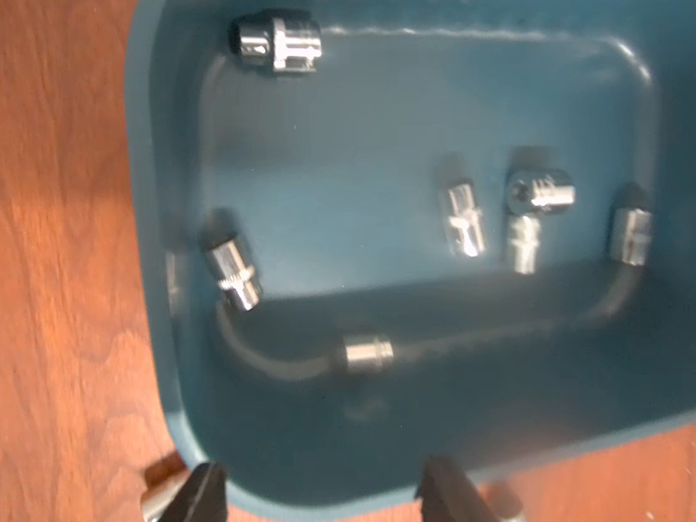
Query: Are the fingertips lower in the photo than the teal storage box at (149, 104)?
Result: yes
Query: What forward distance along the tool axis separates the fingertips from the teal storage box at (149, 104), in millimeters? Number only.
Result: 42
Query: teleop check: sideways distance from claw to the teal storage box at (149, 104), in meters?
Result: left 0.044
